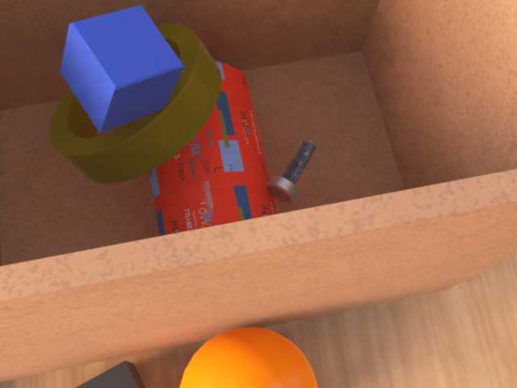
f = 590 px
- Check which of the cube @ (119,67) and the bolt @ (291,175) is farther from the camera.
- The bolt.
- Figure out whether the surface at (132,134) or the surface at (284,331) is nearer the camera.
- The surface at (132,134).
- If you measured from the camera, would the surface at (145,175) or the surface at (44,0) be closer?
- The surface at (44,0).
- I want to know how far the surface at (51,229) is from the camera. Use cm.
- 39.8 cm.
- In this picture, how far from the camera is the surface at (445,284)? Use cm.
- 36.1 cm.
